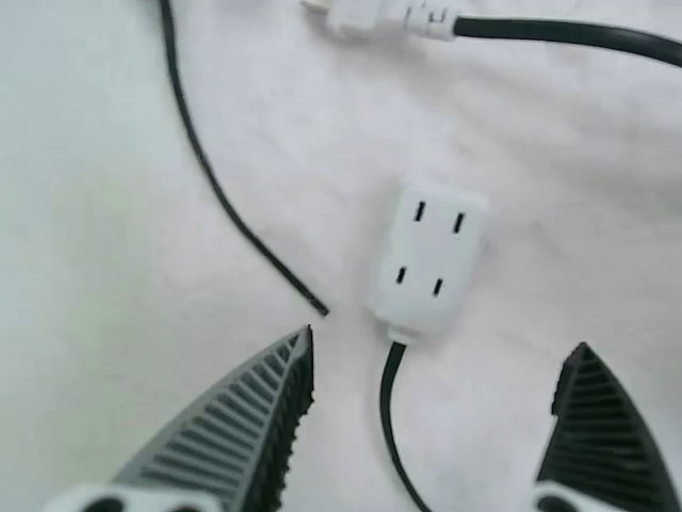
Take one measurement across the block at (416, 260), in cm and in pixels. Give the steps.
Real size: about 3.1 cm
Edges: (383, 249), (469, 280)
Apparent size = sqrt((469 - 383)^2 + (280 - 249)^2) = 91 px
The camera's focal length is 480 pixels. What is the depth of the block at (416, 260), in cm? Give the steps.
Distance = focal length * real size / apparent size = 480 * 3.1 / 91 = 16.4 cm
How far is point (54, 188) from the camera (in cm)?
19.3
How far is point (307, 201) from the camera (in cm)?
17.2
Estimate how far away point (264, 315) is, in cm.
18.5
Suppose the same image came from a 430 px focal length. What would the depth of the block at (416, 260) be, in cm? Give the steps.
Distance = focal length * real size / apparent size = 430 * 3.1 / 91 = 14.6 cm
